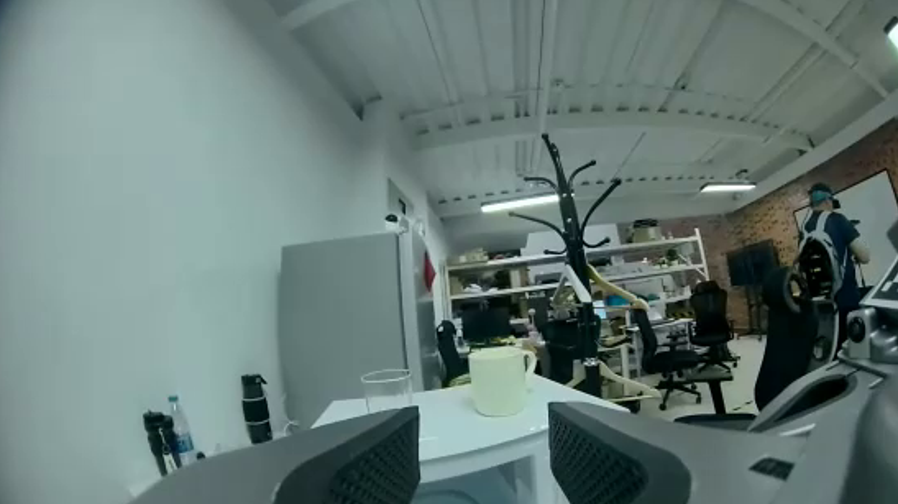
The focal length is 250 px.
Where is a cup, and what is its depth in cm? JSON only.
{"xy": [503, 378], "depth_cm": 33.5}
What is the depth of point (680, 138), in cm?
237.7
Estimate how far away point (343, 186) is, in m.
1.412
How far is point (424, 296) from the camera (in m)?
0.972
